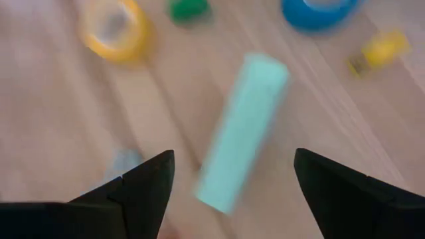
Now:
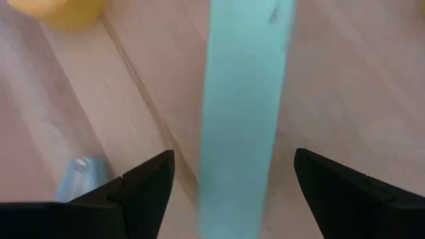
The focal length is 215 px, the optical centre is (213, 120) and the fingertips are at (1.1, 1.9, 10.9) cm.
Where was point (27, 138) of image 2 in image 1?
[87, 136]
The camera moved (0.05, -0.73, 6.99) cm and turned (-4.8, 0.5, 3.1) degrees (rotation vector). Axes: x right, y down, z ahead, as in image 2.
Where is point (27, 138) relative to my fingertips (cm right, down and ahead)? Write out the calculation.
Match in image 1: (87, 136)
Lens distortion: small
Without the rotation = (87, 136) rotated by (4.8, -0.5, -3.1) degrees = (86, 125)
Shift in x = 86 - 27 = 59 px
Pixels from centre = 86 - 213 = -127 px
Depth = (focal length * move right - pixels from centre * move ahead) / shift = (215 * 0.05 - (-127) * 6.99) / 59 = (10.75 - (-887.73)) / 59 = 898.48 / 59 = 15.2 cm
Right of the camera ~ -13.3 cm
Down from the camera ~ 1.3 cm
From the fingertips = (right, down, depth) - fingertips = (-13.3, 1.3, 15.2) - (1.1, 1.9, 10.9) = (-14.4, -0.6, 4.3) cm
Between the fingers? no
